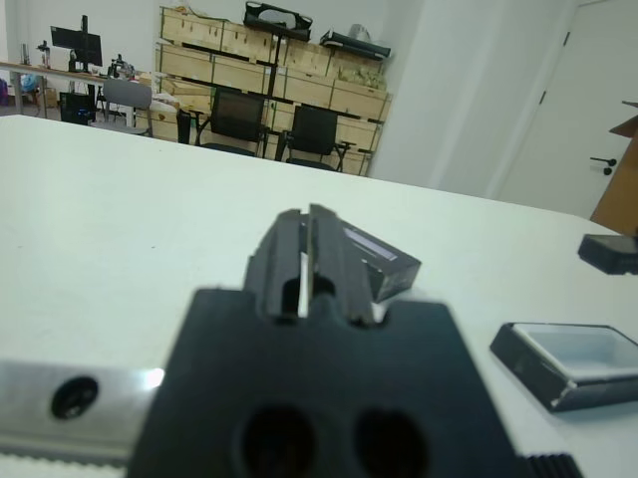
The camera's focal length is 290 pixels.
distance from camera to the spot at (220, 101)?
100.4in

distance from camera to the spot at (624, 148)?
66.9in

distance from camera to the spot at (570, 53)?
83.8in

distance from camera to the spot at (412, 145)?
105.9in

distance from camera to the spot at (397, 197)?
23.0in

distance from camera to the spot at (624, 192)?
64.5in

